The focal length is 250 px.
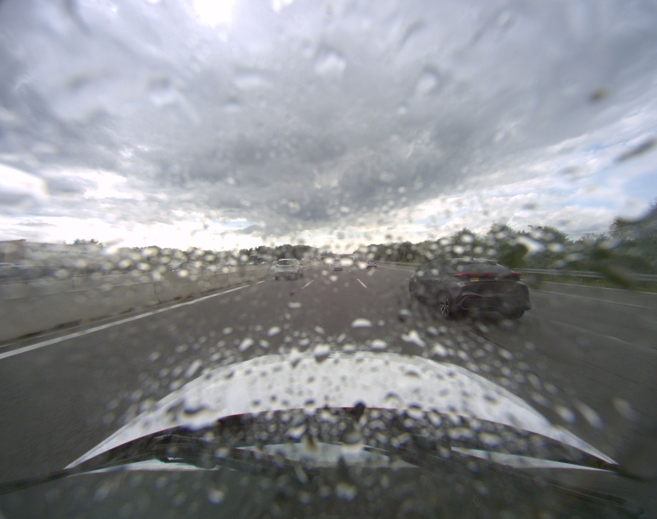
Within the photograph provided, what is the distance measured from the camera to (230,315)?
6.93m

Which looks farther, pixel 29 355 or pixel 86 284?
pixel 86 284

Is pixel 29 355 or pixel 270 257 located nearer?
pixel 29 355

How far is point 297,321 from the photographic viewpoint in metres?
6.12

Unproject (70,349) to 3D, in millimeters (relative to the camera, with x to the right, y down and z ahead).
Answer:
(-4747, 1638, 4446)

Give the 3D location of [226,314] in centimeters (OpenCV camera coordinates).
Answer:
(-308, 160, 707)

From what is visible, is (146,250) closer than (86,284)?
No

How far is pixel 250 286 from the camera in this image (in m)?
15.2

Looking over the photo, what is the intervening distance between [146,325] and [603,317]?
1136 cm

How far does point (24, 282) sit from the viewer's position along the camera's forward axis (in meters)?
8.81

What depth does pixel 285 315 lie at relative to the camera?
6.82 meters

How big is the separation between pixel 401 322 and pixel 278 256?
12.7 metres

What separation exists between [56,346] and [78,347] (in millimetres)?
540

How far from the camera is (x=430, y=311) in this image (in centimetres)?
704

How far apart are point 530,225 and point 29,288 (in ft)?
106

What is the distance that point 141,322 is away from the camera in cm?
654

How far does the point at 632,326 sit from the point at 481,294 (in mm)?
3878

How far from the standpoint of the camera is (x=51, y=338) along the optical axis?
4.96 meters

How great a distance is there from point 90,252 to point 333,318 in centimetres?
3075

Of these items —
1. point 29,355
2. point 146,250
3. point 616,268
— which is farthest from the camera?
point 146,250

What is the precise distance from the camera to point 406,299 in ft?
30.3

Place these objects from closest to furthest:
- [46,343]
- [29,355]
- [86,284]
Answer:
1. [29,355]
2. [46,343]
3. [86,284]

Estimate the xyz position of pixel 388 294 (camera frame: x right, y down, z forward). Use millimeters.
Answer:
(2385, 1526, 10506)
